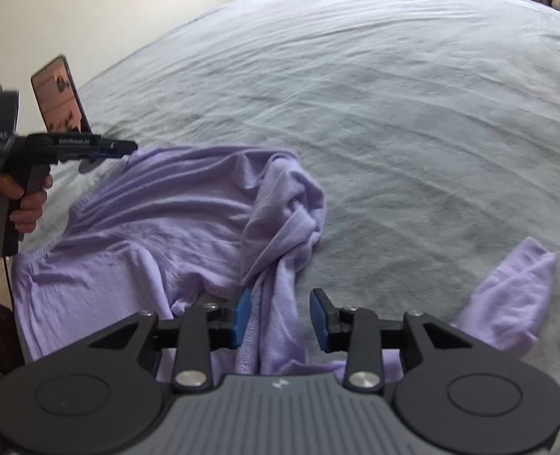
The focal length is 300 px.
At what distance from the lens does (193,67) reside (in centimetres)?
55.3

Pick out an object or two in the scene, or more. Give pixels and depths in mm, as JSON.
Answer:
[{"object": "grey bed", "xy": [395, 97], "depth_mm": 297}]

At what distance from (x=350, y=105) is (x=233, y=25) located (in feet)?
2.305

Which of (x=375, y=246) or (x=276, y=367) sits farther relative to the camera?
(x=375, y=246)

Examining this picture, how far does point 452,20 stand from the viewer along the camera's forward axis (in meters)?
0.453

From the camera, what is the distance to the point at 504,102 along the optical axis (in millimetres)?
249

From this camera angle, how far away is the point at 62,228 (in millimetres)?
318

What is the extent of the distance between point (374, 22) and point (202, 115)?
42.9 cm

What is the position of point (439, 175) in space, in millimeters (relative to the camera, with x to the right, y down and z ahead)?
(130, -42, 213)

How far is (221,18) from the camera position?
934mm

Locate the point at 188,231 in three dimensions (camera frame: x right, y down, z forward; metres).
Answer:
(-0.077, 0.003, 0.242)

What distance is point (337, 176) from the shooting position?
0.241 metres

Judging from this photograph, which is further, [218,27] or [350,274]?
[218,27]

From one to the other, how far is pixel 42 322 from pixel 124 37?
184.4 cm

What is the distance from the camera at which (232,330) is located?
9.5cm

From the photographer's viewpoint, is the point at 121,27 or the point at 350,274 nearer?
the point at 350,274

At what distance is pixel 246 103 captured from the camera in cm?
36.7

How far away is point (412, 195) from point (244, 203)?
0.442ft
